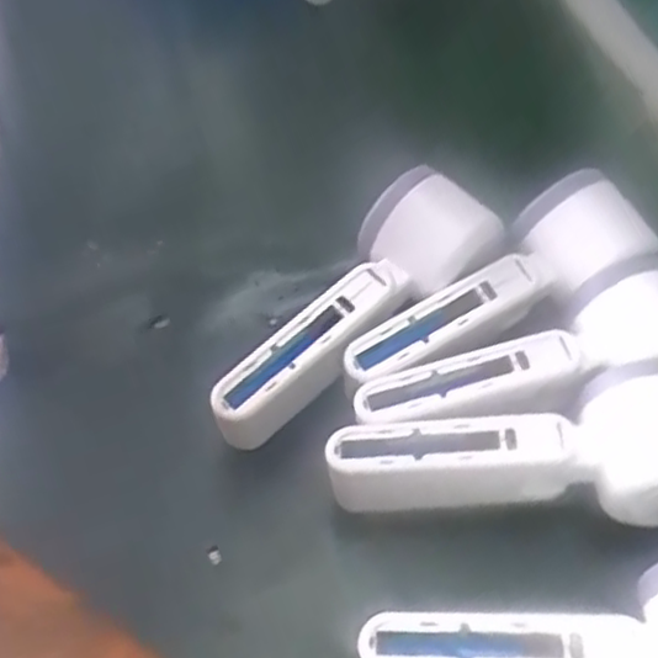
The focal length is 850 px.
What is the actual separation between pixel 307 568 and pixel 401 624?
2.36 inches

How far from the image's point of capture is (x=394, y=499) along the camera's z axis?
1.183 feet

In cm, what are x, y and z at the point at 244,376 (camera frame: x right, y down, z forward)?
(-3.7, 2.1, 37.5)

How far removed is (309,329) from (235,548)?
0.327 ft

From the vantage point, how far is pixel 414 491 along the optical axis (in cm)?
35.8

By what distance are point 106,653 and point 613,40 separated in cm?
72.0

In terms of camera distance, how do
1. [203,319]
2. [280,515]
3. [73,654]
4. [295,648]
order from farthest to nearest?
[203,319], [280,515], [295,648], [73,654]

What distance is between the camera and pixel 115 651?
0.285m

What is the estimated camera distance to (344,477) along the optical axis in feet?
1.167

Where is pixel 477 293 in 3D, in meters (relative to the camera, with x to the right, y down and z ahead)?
(0.069, -0.016, 0.391)

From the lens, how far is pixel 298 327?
0.384 meters

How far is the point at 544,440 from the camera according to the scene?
34.8cm

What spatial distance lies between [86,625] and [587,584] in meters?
0.201

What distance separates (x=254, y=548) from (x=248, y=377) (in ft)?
0.240

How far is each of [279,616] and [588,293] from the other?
197mm

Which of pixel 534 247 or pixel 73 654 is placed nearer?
pixel 73 654

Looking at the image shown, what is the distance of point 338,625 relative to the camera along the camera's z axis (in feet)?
1.137

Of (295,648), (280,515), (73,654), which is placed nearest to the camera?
(73,654)

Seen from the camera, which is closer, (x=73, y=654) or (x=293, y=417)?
(x=73, y=654)

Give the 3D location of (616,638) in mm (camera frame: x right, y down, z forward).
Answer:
(102, 110, 302)

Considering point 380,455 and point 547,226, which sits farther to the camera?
point 547,226

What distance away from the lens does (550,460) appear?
347 millimetres

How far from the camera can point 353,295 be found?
0.389 m
